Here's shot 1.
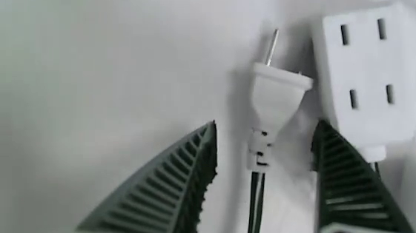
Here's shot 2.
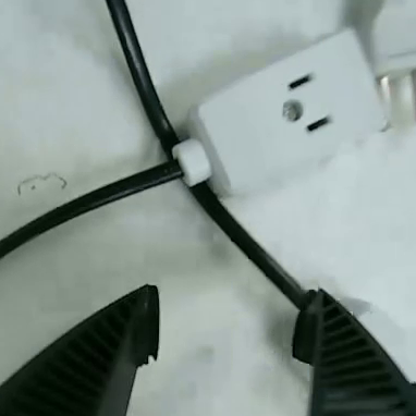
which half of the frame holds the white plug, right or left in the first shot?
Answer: Right
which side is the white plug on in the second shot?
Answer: Right
